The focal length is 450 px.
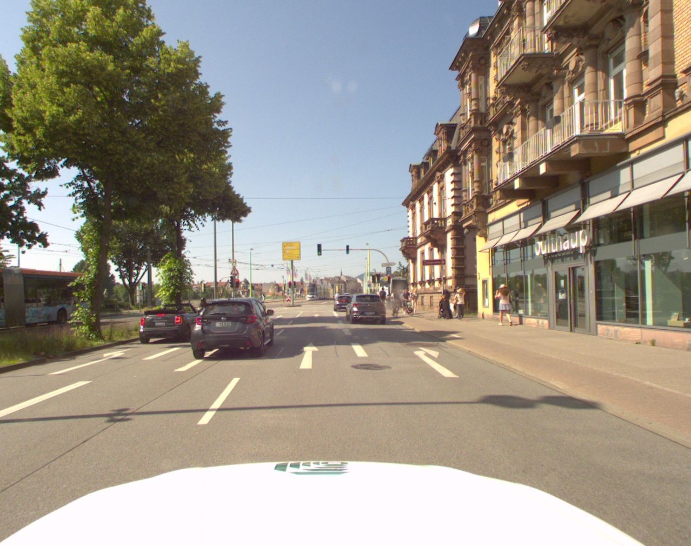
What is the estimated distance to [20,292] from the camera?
23079mm

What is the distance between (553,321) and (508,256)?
15.3 feet

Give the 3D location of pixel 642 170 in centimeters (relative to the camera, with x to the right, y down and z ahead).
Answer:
(738, -251, 1220)

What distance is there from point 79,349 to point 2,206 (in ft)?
124

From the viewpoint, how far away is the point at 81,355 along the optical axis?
39.3 feet

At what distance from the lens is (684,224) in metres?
12.4

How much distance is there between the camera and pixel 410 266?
144ft

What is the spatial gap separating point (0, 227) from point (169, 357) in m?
36.8

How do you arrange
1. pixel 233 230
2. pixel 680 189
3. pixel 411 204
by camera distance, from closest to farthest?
pixel 680 189 < pixel 411 204 < pixel 233 230

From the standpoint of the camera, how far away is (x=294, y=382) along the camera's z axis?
24.5 feet

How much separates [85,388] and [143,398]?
5.42 feet

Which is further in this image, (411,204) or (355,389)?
(411,204)

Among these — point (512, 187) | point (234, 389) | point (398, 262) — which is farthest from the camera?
point (398, 262)

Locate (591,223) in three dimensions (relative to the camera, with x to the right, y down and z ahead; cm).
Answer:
(730, -143, 1440)

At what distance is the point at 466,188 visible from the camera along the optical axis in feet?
83.6

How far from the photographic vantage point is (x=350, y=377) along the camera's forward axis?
312 inches

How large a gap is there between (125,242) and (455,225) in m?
41.4

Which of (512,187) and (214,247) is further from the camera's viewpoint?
(214,247)

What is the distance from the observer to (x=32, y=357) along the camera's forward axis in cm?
1077

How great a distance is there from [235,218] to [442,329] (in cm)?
1457

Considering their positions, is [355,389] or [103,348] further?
[103,348]

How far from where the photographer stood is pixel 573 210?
50.1ft

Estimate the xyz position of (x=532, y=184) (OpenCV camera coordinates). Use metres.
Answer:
(6.44, -3.04, 16.63)
